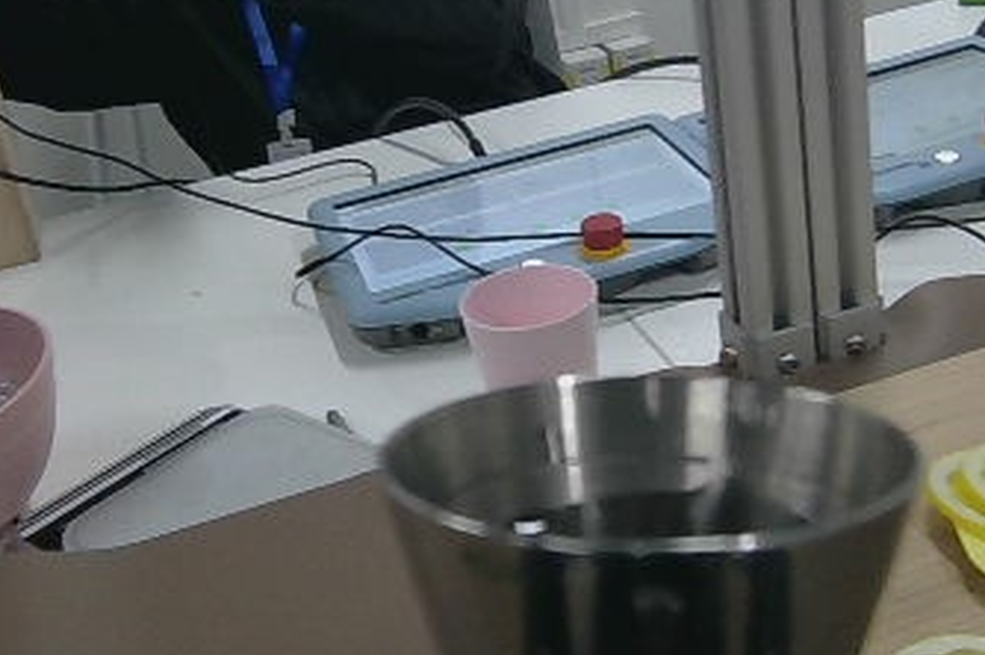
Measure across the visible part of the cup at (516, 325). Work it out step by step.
Real size ~ 7.1 cm
Endpoints: (466, 332), (597, 315)
Size in the image = sqrt((597 - 466)**2 + (332 - 315)**2) = 132 px
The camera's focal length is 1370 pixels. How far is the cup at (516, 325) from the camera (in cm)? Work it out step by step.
Distance = focal length * real size / size in the image = 1370 * 7.1 / 132 = 73.7 cm
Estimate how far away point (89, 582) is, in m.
0.526
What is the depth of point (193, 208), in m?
1.173
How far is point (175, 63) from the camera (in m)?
1.416
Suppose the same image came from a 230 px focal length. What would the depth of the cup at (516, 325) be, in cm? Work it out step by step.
Distance = focal length * real size / size in the image = 230 * 7.1 / 132 = 12.4 cm
